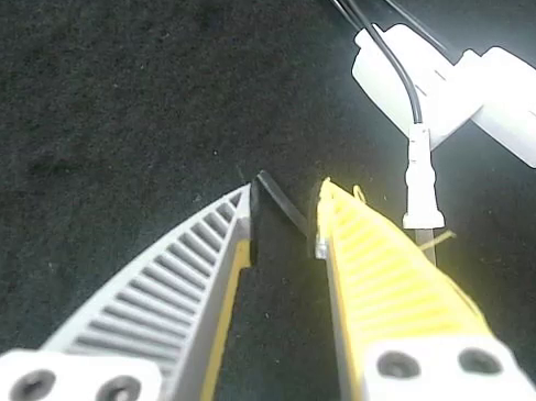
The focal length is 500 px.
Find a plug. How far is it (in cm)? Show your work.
Pixel: (422, 214)
Endpoints: (423, 123), (423, 229)
Apparent size = 229 − 123 = 106 px
Real size ≈ 3.8 cm
Distance from the camera = focal length × real size ÷ apparent size = 500 × 3.8 ÷ 106 = 17.9 cm
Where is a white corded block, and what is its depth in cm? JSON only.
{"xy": [493, 88], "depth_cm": 20.2}
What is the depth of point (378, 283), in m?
0.098
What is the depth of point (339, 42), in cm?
21.6
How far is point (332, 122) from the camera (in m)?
0.202
